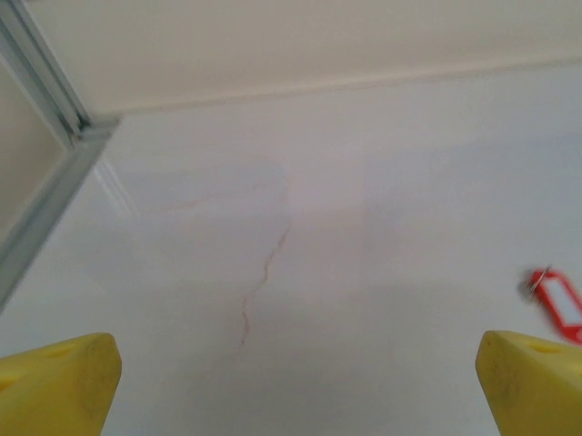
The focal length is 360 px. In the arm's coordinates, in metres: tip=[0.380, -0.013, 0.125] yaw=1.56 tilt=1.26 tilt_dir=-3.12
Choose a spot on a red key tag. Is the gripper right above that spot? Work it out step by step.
Red key tag: pixel (550, 286)
Going straight down, the gripper lands: below the image
Error right in the image ~ 0.145 m
Error up in the image ~ 0.084 m
Image right, in the arm's axes = (cos(yaw), sin(yaw)) = (cos(1.56), sin(1.56)) = (0.011, 1.000)
Image up, in the arm's axes = (-sin(yaw), cos(yaw)) = (-1.000, 0.011)
Move = error right * image right + error up * image up = 0.145 * (0.011, 1.000) + 0.084 * (-1.000, 0.011) = (-0.082, 0.146) m
Goal = tip + move = (0.380, -0.013) + (-0.082, 0.146) = (0.298, 0.133) m
Length of the move = sqrt((-0.082)**2 + 0.146**2) = 0.167 m
Lined up (within 0.02 m)? 0.167 >= 0.02, so no
